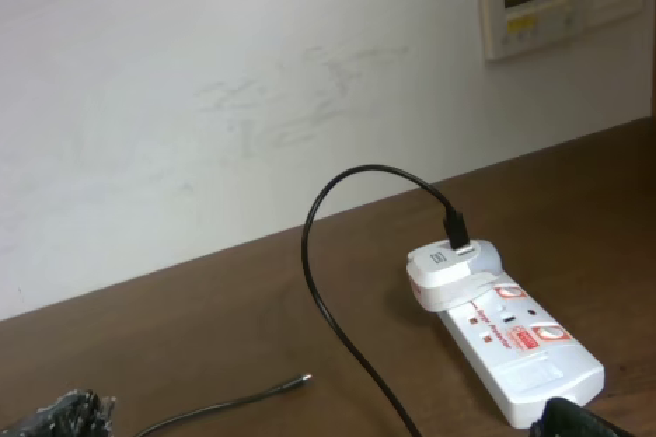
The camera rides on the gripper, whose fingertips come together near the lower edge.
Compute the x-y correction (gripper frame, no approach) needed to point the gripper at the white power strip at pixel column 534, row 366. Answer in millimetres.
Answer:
right 132 mm and down 113 mm
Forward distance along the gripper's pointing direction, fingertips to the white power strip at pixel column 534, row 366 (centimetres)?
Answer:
15.9 cm
